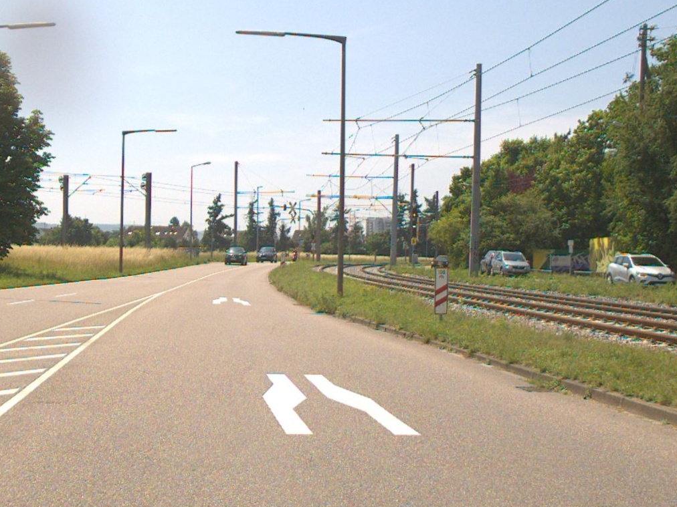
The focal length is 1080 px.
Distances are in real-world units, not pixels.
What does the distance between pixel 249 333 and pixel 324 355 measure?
499 centimetres

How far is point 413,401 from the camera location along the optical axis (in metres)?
12.3

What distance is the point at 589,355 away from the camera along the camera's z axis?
15.6m

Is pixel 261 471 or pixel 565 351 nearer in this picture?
pixel 261 471

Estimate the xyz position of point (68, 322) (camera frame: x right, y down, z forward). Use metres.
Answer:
(-6.05, 1.49, 23.77)

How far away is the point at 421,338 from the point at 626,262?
90.0 ft

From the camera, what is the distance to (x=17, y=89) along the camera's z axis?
52.6 m

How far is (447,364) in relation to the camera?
16883 millimetres

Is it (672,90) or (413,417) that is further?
(672,90)

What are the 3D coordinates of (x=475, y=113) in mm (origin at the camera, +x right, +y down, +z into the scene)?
(6637, -6543, 53699)

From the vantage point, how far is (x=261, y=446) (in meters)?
9.04

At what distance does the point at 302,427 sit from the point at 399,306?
19.5 metres

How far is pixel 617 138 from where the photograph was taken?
51396 millimetres

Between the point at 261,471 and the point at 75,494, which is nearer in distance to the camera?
the point at 75,494

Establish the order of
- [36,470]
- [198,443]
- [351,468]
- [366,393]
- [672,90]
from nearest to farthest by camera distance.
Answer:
[36,470]
[351,468]
[198,443]
[366,393]
[672,90]

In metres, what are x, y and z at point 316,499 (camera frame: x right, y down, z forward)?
(-0.14, 1.52, 6.98)

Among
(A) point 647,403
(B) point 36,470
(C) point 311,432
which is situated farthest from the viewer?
(A) point 647,403

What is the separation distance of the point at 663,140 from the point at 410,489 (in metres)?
45.6

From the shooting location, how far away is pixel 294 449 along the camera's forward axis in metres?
9.01

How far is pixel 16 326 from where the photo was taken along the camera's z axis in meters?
22.1

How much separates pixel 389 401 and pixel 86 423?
12.1 ft

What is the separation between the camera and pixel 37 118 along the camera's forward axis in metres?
53.3

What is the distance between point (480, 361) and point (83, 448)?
9.94 m
